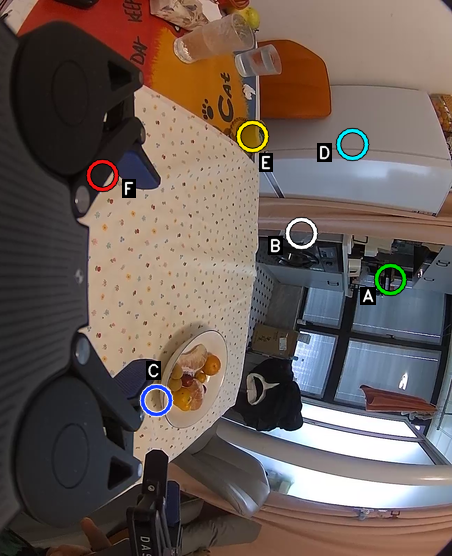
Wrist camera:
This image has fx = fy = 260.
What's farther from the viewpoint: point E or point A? Point A.
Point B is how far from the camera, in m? Roughly 1.60 meters.
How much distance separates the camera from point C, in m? Roughly 0.42 meters.
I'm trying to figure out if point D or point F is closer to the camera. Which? Point F.
